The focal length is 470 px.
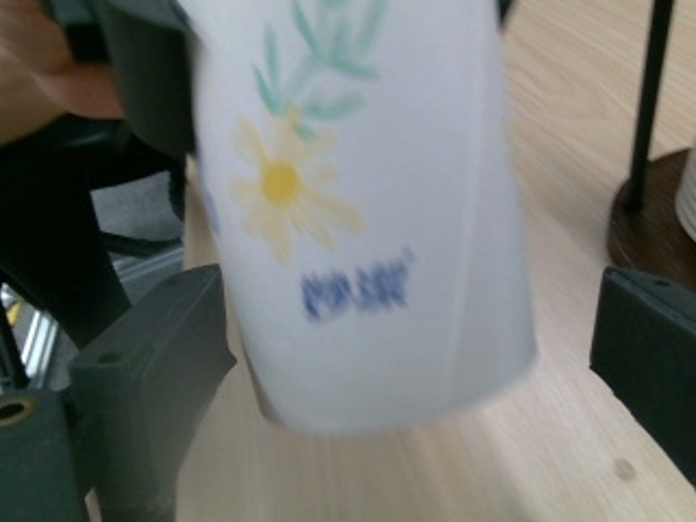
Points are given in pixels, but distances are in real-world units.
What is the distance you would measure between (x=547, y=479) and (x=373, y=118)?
0.463 feet

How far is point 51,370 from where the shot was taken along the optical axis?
49.48 inches

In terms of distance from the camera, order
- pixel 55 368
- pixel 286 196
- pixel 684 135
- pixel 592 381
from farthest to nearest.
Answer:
pixel 55 368 > pixel 684 135 > pixel 592 381 > pixel 286 196

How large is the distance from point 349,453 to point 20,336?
1.483m

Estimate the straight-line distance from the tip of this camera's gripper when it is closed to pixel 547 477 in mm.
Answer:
87

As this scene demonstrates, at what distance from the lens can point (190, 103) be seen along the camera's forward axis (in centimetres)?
6.2

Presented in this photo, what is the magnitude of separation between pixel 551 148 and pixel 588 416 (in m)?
0.152

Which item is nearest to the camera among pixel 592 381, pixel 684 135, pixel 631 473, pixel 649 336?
pixel 649 336

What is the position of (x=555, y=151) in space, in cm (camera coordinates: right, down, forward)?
(11.3, -6.0, 25.1)

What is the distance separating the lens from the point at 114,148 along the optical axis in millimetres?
320

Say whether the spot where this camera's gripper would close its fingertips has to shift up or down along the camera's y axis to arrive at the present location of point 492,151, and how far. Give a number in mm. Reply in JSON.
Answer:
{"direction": "up", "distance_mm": 22}

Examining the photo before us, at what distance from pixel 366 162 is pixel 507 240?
0.022m

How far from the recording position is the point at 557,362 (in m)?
0.172

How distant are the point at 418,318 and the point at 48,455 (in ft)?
0.175

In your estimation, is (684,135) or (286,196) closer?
(286,196)

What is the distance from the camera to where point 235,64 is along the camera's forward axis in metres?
0.056

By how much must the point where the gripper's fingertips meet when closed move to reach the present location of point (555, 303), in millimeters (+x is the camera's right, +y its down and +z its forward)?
(71, 9, 77)

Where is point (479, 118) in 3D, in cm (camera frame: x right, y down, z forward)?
(1.6, -1.8, 5.7)

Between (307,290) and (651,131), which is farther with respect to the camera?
(651,131)

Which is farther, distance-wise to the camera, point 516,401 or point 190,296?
point 516,401

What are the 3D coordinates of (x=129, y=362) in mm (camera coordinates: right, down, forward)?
(-36, 17, 78)

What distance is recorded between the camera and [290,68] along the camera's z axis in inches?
2.13

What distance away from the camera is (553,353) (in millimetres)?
175

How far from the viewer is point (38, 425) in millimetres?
71

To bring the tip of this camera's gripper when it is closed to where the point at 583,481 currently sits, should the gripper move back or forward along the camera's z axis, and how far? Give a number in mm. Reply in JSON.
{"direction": "forward", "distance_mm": 33}

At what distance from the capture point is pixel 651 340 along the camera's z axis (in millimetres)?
92

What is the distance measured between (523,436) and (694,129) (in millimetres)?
187
